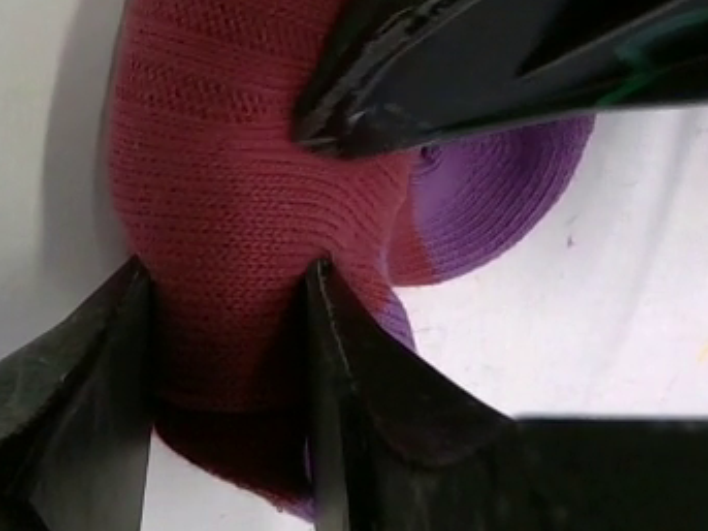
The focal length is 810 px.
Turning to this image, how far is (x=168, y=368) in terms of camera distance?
5.28 inches

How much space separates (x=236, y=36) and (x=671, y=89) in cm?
6.2

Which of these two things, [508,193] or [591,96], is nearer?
[591,96]

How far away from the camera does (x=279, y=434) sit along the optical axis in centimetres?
14.0

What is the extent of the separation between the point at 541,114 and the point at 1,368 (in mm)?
82

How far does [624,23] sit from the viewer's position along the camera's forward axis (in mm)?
104

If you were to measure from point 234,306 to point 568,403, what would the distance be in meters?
0.167

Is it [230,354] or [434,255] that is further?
[434,255]

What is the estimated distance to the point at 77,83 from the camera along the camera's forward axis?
143mm

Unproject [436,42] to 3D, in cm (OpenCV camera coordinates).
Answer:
(1.1, -3.0, 10.9)

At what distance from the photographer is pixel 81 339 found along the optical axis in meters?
0.100

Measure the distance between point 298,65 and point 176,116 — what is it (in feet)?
0.066

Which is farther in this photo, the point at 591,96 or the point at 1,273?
the point at 1,273

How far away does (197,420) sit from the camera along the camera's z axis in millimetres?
136

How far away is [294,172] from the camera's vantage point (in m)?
0.127

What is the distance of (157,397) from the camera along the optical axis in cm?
13.7

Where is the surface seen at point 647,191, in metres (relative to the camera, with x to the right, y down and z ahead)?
(0.085, -0.022, 0.248)

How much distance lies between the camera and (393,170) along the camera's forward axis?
0.144 m

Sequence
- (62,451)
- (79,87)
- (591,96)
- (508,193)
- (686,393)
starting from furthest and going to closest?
(686,393), (508,193), (79,87), (591,96), (62,451)

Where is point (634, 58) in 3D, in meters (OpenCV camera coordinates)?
(0.038, -0.028, 0.112)

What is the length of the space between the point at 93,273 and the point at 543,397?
0.499 ft

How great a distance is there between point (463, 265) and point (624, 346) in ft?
0.357

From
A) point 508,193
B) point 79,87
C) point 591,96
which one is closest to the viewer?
point 591,96
